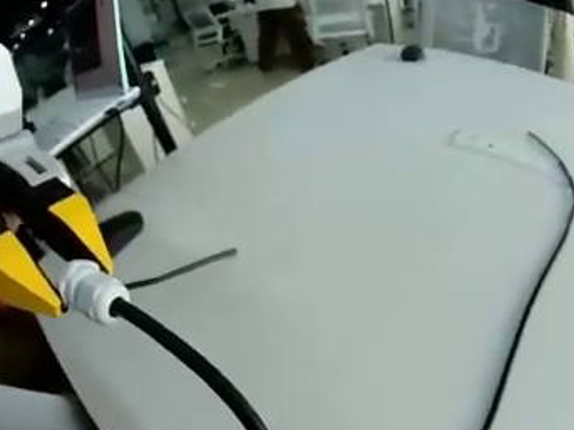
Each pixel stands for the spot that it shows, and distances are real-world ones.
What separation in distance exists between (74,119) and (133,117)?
150.6cm

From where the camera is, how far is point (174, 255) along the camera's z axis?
417 mm

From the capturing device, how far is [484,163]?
1.484 feet

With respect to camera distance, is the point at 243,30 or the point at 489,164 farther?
the point at 243,30

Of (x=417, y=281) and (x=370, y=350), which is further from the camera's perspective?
(x=417, y=281)

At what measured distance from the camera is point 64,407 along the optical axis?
268mm

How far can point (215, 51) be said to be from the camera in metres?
4.43

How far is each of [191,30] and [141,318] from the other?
17.038ft

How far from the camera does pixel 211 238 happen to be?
16.82 inches

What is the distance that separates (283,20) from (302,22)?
20.2 centimetres

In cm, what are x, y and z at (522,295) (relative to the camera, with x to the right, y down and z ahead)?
(22.7, 6.3, 28.0)

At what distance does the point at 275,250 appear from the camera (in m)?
0.39

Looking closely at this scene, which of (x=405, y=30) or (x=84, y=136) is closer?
(x=84, y=136)

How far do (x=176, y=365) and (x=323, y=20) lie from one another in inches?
119.42

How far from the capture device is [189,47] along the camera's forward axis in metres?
4.55

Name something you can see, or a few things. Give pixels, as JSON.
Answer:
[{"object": "cable", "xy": [199, 372]}]

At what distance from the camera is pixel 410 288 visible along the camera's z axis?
313 mm

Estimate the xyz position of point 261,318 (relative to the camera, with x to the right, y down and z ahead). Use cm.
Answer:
(-2.3, 9.6, 31.8)
